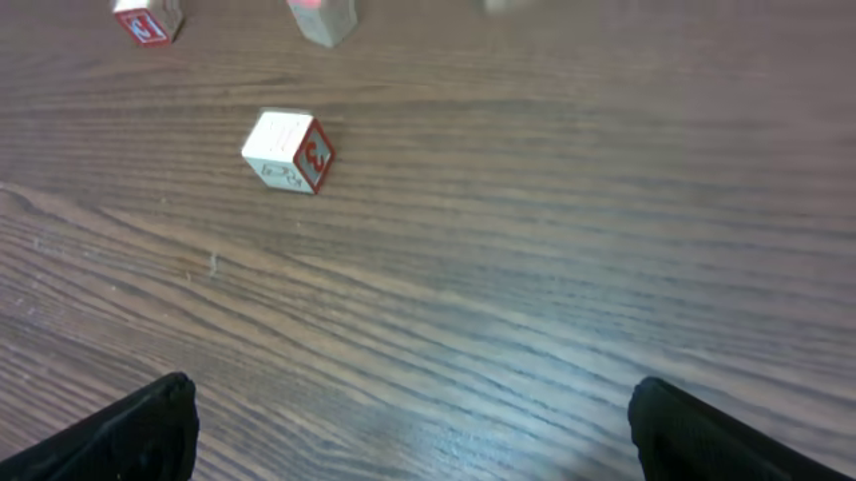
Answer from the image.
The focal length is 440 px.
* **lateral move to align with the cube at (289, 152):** Left by 0.066 meters.
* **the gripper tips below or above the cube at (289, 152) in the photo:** Below.
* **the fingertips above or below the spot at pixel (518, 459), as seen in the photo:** Above.
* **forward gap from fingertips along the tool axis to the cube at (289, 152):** 0.137 meters.
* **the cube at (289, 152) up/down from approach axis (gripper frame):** Up by 0.022 meters.
